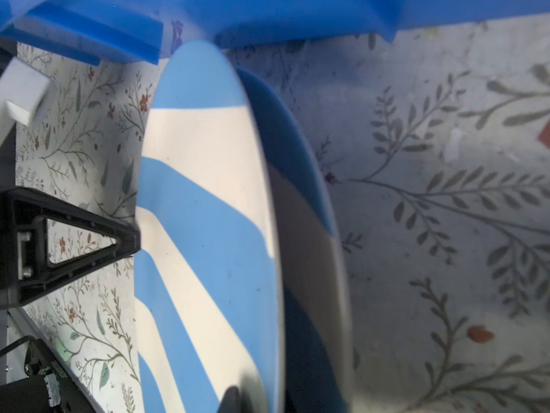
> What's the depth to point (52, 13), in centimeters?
~14.7 centimeters
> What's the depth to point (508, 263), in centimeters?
~9.7 centimeters
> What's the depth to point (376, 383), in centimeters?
~11.9 centimeters
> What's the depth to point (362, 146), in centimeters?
~12.7 centimeters
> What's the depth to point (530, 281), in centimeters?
~9.3 centimeters
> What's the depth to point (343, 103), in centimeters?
~13.3 centimeters
